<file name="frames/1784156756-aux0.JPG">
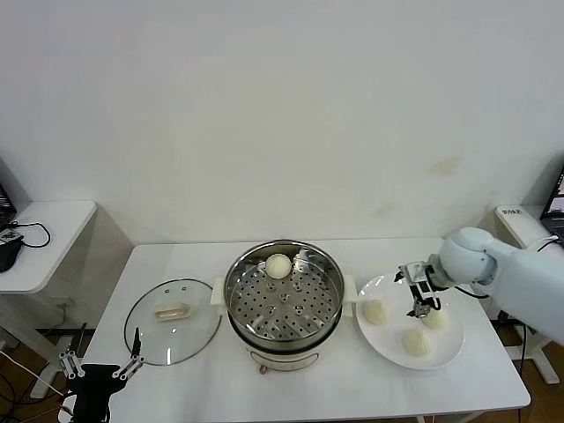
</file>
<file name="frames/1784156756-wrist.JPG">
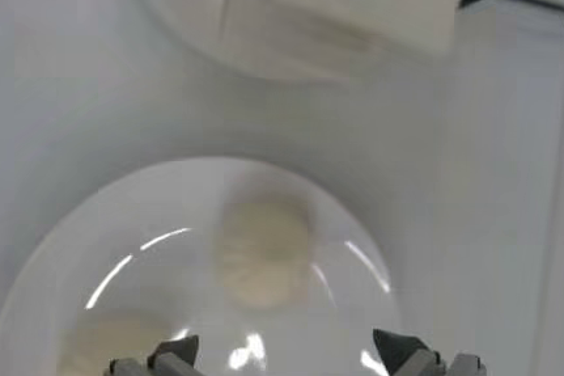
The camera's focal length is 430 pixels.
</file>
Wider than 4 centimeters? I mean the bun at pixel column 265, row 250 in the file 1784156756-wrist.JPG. Yes
